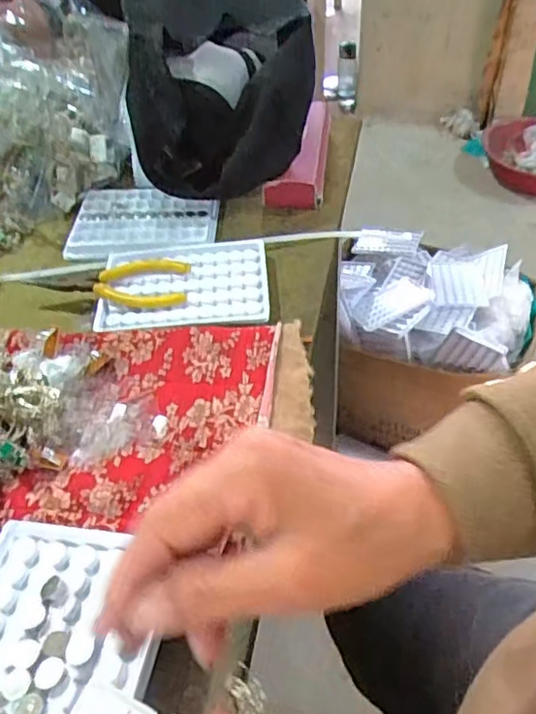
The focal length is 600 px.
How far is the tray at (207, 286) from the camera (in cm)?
47.5
